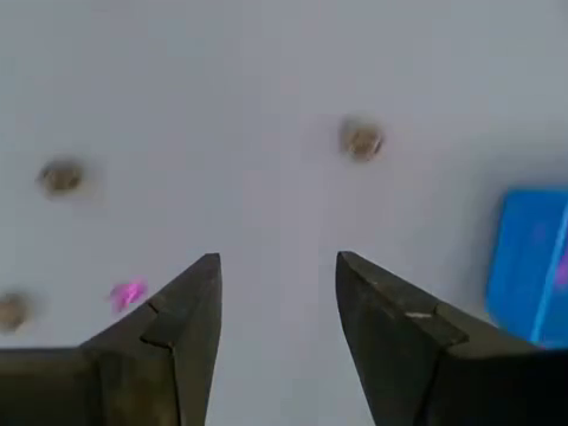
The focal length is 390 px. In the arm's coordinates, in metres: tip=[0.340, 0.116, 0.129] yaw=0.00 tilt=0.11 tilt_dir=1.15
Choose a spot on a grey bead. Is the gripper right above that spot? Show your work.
Grey bead: at (60, 178)
Spot straight below the gripper: (247, 188)
Offset right in the picture ≈ -0.107 m
Offset up in the picture ≈ 0.008 m
Picture right, in the arm's axes = (cos(yaw), sin(yaw)) = (cos(0.00), sin(0.00)) = (1.000, 0.000)
Picture up, in the arm's axes = (-sin(yaw), cos(yaw)) = (0.000, 1.000)
Move = offset right × picture right + offset up × picture up = -0.107 × (1.000, 0.000) + 0.008 × (0.000, 1.000) = (-0.107, 0.008) m
Goal = tip + move = (0.340, 0.116) + (-0.107, 0.008) = (0.233, 0.124) m
Length of the move = √((-0.107)² + 0.008²) = 0.107 m
Lined up (within 0.02 m)? 0.107 ≥ 0.02, so no
